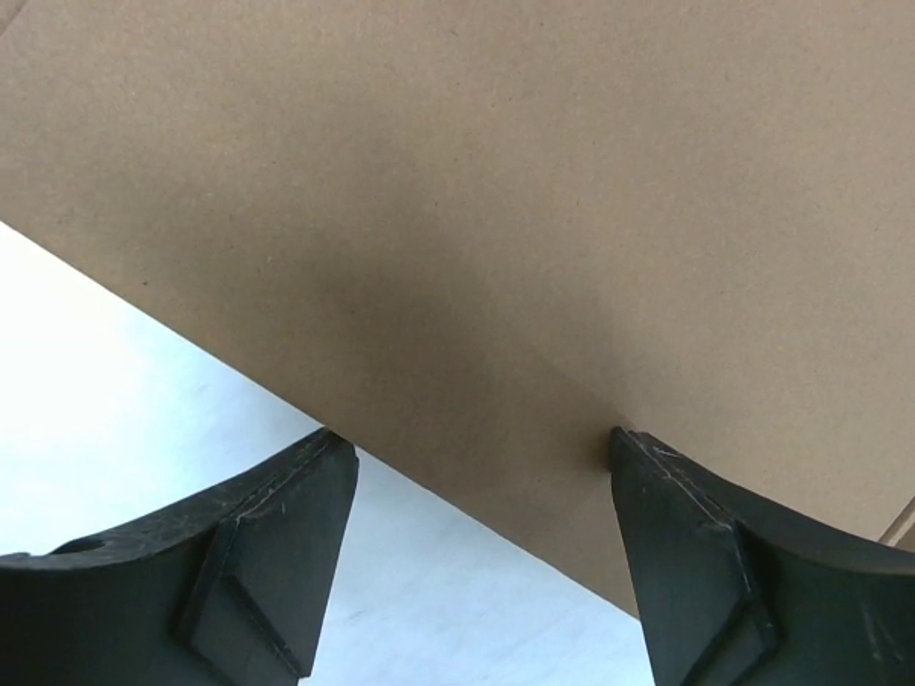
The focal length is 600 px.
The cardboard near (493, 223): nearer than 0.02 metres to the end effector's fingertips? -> No.
